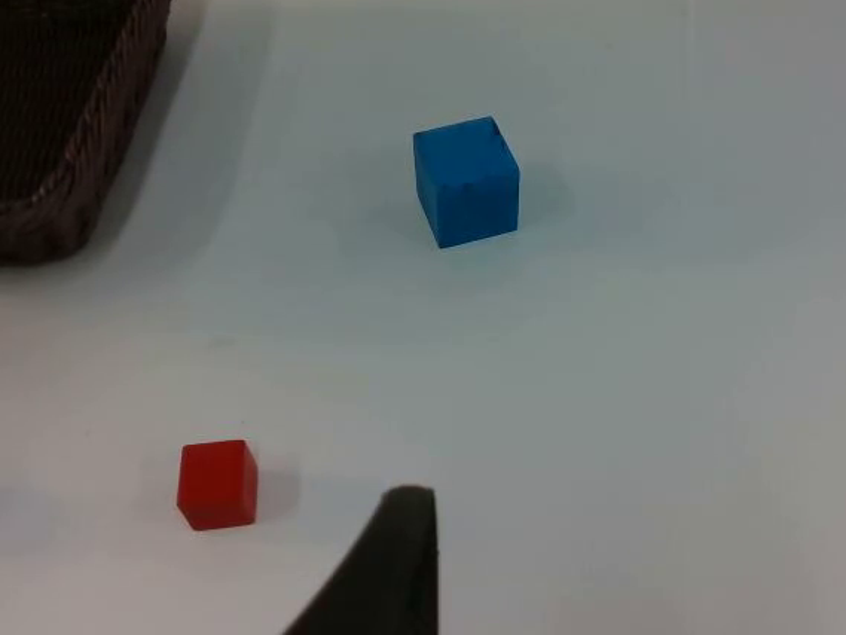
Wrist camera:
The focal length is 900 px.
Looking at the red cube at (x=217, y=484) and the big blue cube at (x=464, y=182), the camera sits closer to the red cube.
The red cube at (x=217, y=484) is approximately 3.6 centimetres in width.
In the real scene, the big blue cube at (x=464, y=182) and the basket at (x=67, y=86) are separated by 31.4 centimetres, point to point.
